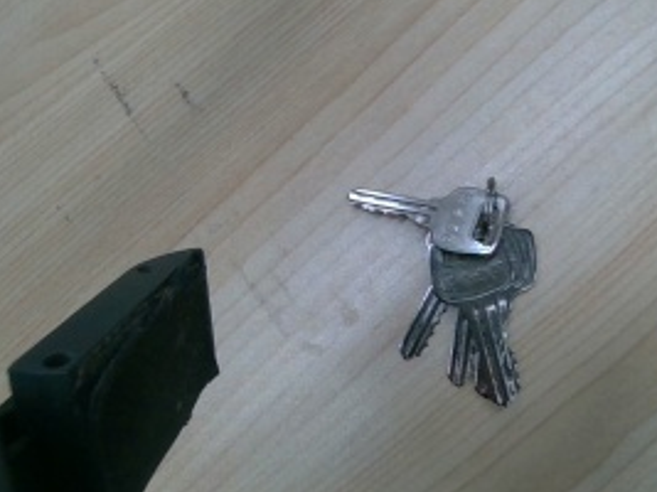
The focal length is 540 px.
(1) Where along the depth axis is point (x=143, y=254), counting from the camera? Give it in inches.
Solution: 7.7 inches
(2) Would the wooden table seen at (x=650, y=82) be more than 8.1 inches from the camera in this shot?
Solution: No
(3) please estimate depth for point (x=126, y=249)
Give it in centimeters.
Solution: 19.9 centimeters
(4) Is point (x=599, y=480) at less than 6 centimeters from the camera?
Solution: No
